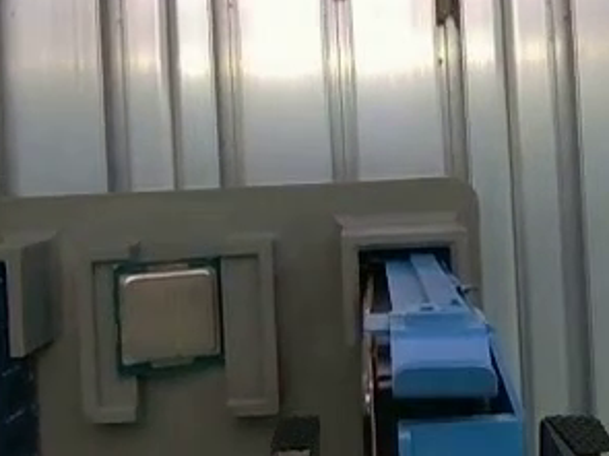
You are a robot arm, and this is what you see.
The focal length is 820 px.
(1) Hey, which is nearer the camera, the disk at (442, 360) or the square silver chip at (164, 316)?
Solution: The disk
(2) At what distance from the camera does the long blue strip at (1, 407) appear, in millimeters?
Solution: About 257 millimeters
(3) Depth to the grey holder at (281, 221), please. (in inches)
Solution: About 11.1 inches
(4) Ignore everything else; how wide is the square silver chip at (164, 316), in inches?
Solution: About 1.3 inches
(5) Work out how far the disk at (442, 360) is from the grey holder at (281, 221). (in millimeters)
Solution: About 157 millimeters
